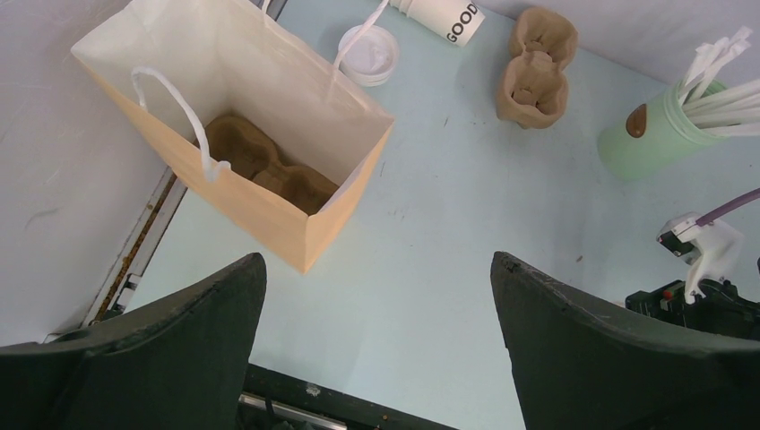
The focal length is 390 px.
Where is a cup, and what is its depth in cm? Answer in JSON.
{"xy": [655, 136], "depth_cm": 57.0}
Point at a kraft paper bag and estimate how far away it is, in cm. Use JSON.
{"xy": [196, 53], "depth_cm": 37.4}
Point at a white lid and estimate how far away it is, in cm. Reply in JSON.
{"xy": [370, 60], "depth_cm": 60.5}
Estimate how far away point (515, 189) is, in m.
0.620
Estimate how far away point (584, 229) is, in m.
0.623
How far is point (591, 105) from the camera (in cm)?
69.8
